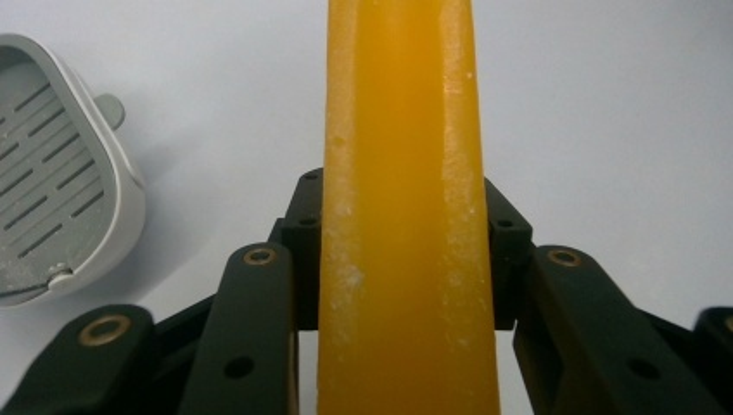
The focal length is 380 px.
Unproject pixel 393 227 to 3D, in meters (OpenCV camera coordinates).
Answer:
(0.005, 0.004, 0.074)

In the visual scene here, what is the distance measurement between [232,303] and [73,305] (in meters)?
0.186

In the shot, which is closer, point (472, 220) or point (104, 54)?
point (472, 220)

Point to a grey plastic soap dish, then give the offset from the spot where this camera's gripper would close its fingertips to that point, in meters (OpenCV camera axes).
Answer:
(56, 173), offset (-0.151, -0.011, 0.067)

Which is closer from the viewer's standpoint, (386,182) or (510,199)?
(386,182)

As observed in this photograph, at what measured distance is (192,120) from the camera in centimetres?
22.8

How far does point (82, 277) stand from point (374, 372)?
152mm

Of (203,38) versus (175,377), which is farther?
(203,38)

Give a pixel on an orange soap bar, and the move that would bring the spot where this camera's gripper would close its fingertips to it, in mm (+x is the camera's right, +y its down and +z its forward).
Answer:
[401,208], offset (2, 5, -33)

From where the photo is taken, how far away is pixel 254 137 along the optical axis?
229 millimetres

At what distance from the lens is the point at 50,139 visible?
0.582 ft

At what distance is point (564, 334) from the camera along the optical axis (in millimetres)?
62

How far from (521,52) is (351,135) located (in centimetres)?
23.7

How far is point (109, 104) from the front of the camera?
0.575 ft

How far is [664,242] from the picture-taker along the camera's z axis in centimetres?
23.4

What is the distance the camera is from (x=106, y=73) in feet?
0.760

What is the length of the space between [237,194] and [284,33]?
0.382ft

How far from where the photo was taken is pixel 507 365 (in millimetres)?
204

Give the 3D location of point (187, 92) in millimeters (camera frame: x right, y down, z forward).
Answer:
(-112, -72, 233)
